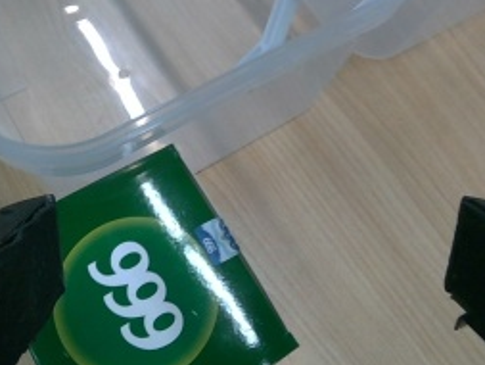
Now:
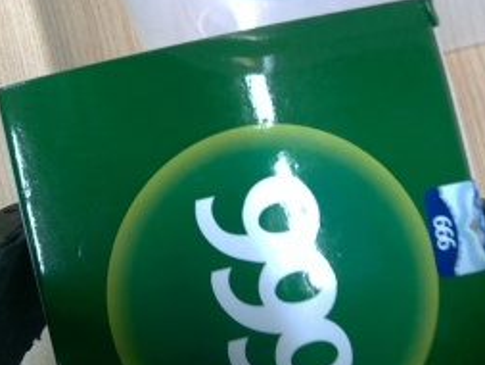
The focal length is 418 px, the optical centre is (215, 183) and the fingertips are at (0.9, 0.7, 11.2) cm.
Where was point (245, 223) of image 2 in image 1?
[113, 268]
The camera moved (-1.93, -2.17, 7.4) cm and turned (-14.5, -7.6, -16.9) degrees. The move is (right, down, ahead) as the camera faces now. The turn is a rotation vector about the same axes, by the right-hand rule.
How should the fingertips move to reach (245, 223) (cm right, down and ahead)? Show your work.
Match in image 1: (113, 268)
Lens distortion: small
With the camera's turn undone = (113, 268) rotated by (14.5, 7.6, 16.9) degrees = (166, 138)
Parallax in y = 138 - 223 = -85 px
Pixels from centre = 138 - 183 = -45 px
Depth = (focal length * move down - pixels from centre * move ahead) / parallax = (418 * (-2.17) - (-45) * 7.4) / (-85) = (-907.06 - (-333)) / (-85) = -574.06 / (-85) = 6.8 cm
Right of the camera = (x - centre x) * depth / focal length = (245 - 215) * 6.8 / 418 = 0.5 cm
Down from the camera = (y - centre y) * depth / focal length = (223 - 183) * 6.8 / 418 = 0.7 cm
Offset = (right, down, depth) - fingertips = (0.5, 0.7, 6.8) - (0.9, 0.7, 11.2) = (-0.4, 0.0, -4.4) cm
Between the fingers? maybe
